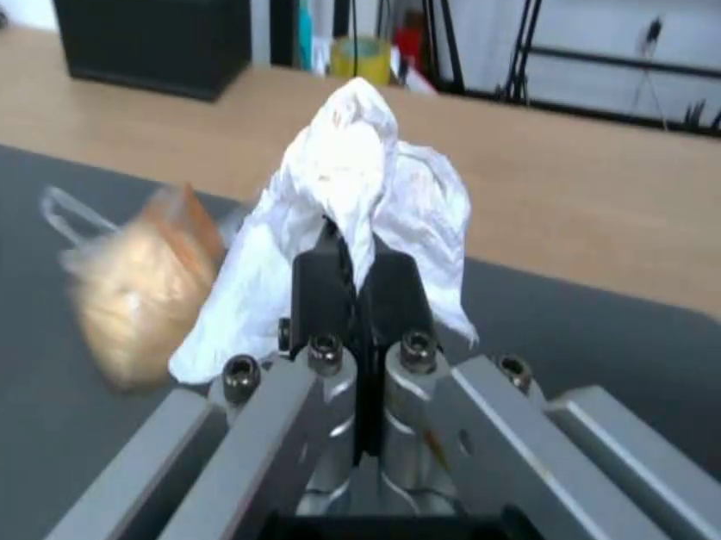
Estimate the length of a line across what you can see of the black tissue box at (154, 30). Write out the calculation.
True span ~ 23.2 cm
Opposite edges: (60, 30), (249, 31)
Apparent span = sqrt((249 - 60)**2 + (31 - 30)**2) = 189 px
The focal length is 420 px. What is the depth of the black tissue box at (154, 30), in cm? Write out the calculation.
Distance = focal length * true span / apparent span = 420 * 23.2 / 189 = 51.6 cm
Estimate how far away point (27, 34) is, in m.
0.601
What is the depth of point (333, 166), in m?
0.131
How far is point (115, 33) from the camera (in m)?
0.497
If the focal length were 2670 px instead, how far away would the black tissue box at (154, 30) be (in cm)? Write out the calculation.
Distance = focal length * true span / apparent span = 2670 * 23.2 / 189 = 327.7 cm
